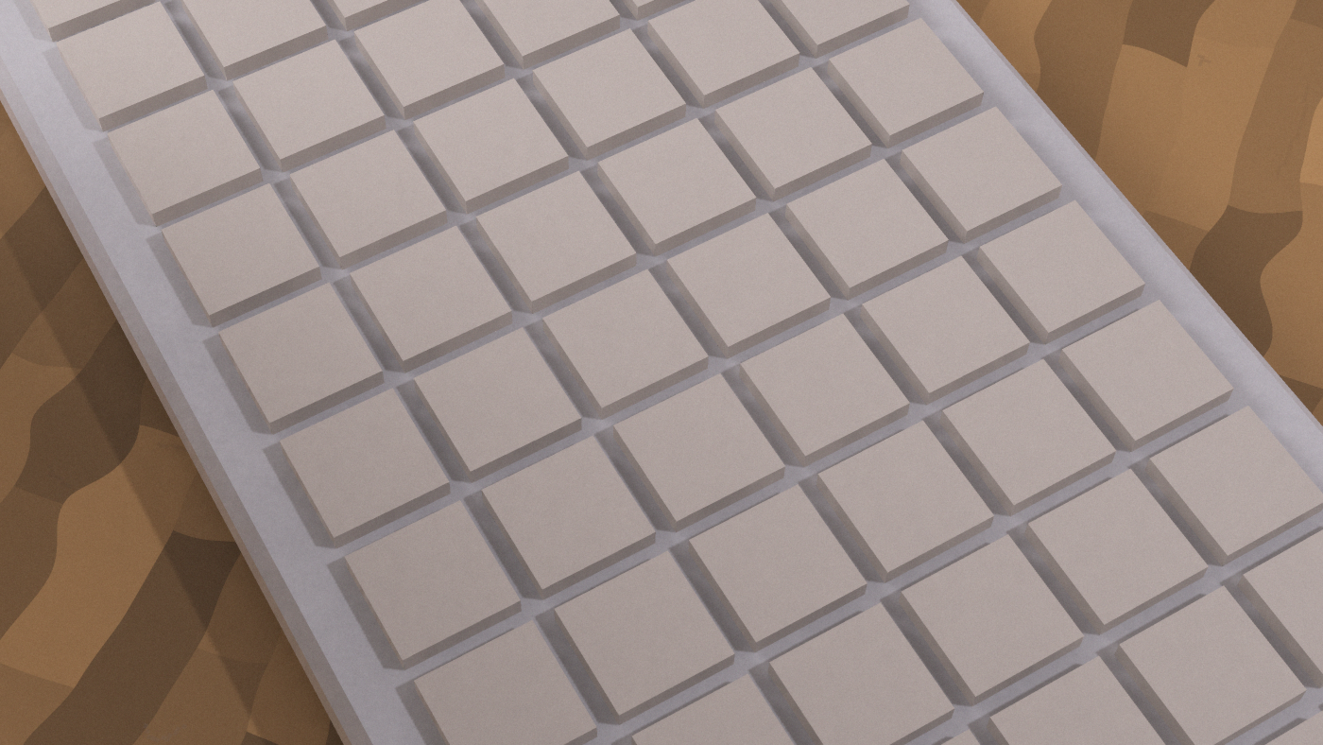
1. How much distance separates the camera from the spot at pixel (833, 565)? Tell me briefly.
263 millimeters from the camera.
2. 460 millimeters — is the spot at pixel (1296, 454) closer than that to the camera?
Yes.
3. Tell me the distance from the viewpoint to the spot at pixel (838, 338). Tell me briefly.
Close to 281 millimeters.
4. how far away is the spot at pixel (962, 10) from the camera in this shot
Tell me briefly.
Somewhere near 317 millimeters.
5. Tell me the distance from the camera to the spot at pixel (1252, 524). Tell me briefly.
267 millimeters.
6. I need to know: is the spot at pixel (991, 304) over 100 millimeters from the camera?
Yes.
7. Along the viewing direction, how far away is the spot at pixel (781, 41)? Tell me briefly.
Somewhere near 308 millimeters.
